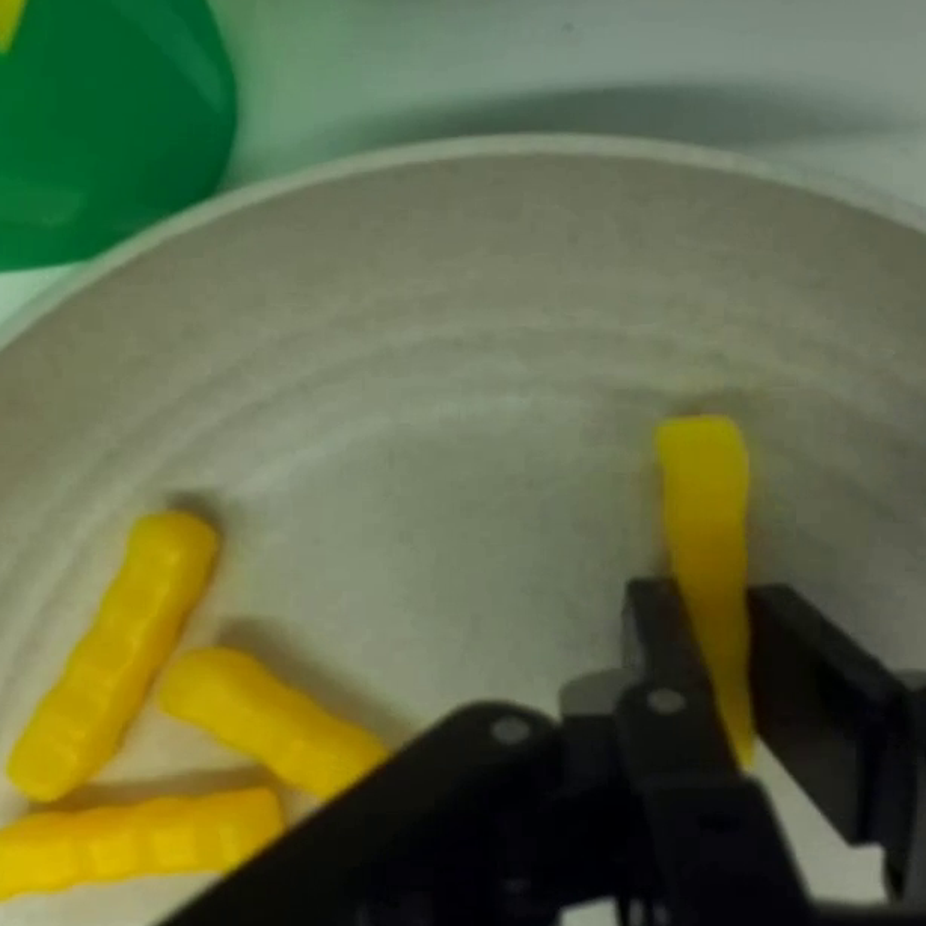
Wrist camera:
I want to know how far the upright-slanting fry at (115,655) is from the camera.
about 18 cm
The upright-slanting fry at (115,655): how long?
about 5 cm
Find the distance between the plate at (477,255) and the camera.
about 16 cm
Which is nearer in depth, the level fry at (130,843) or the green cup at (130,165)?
the green cup
